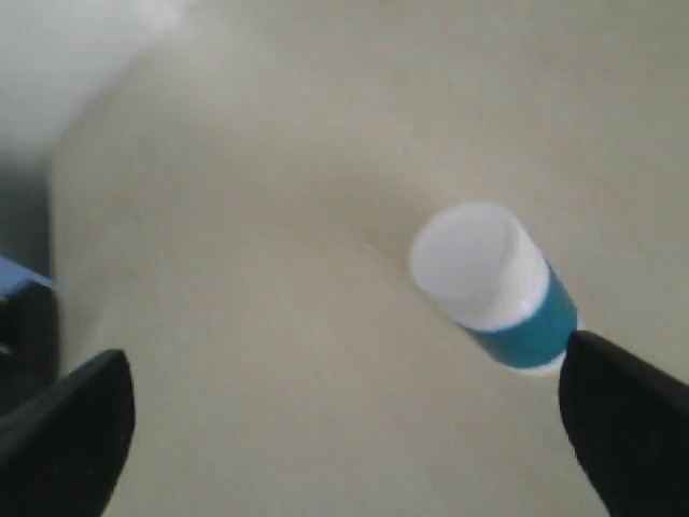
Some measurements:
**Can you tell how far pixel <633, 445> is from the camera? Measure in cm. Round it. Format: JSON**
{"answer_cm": 8}

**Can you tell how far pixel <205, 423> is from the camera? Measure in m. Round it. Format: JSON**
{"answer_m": 0.27}

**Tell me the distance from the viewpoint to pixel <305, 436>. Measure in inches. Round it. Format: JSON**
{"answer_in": 9}

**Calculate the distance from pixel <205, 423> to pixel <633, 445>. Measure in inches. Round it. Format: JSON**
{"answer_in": 9}

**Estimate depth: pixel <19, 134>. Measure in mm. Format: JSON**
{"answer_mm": 774}

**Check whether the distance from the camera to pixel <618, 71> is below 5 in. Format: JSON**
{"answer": false}

